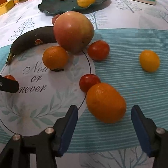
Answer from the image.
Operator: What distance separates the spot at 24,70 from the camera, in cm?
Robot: 20.1 centimetres
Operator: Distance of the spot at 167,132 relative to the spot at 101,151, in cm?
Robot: 8.2 centimetres
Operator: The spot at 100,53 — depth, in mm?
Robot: 171 millimetres
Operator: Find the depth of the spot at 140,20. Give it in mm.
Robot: 246 millimetres
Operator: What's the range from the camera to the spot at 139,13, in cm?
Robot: 26.8 centimetres
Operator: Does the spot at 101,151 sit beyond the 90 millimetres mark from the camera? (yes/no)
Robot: yes
